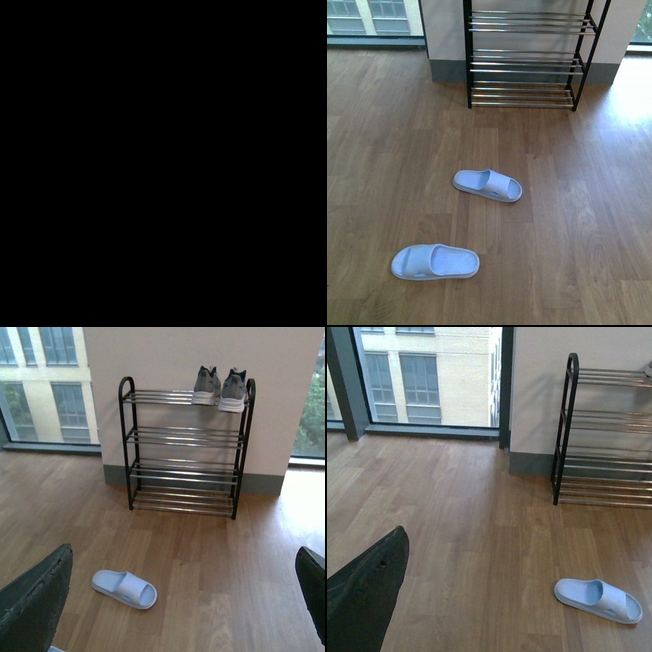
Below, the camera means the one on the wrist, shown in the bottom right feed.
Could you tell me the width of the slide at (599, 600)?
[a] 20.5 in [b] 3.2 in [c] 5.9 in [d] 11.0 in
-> [b] 3.2 in
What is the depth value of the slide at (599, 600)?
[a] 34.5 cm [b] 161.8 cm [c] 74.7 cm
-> [c] 74.7 cm
